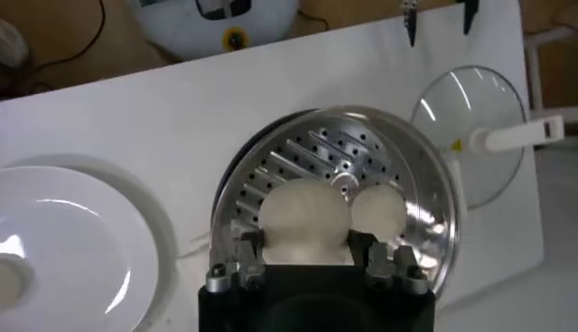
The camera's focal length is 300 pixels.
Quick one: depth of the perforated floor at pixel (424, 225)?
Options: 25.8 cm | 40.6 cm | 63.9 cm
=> 40.6 cm
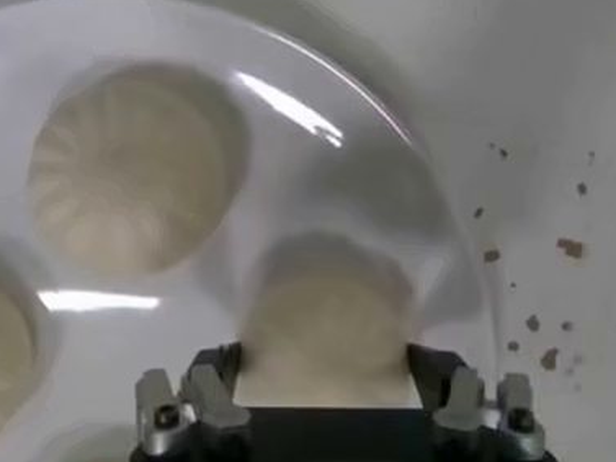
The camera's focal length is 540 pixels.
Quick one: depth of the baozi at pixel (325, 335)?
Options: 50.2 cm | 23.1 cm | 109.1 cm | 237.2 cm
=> 23.1 cm
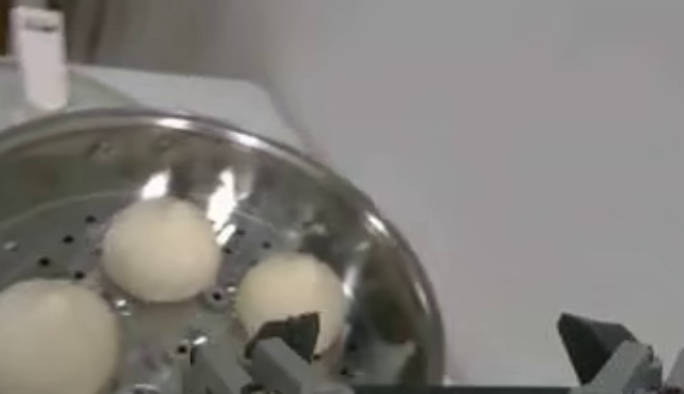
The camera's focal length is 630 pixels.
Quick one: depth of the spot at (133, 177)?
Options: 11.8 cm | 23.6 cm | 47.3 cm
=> 47.3 cm
